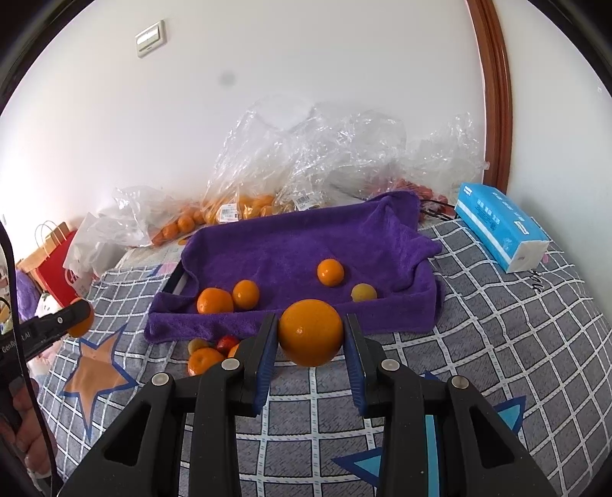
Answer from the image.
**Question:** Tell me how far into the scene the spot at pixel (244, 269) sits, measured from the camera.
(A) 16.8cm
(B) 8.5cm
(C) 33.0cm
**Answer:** C

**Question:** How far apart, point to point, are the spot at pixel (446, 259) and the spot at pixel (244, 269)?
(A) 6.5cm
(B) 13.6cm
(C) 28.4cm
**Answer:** C

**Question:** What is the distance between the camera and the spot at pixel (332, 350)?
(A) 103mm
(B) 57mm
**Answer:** A

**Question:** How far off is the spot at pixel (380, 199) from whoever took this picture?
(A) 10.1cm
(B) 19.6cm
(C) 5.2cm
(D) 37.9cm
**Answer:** D

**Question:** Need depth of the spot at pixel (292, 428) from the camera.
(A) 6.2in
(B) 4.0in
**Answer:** A

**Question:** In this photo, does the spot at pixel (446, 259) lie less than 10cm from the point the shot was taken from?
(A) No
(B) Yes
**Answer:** A

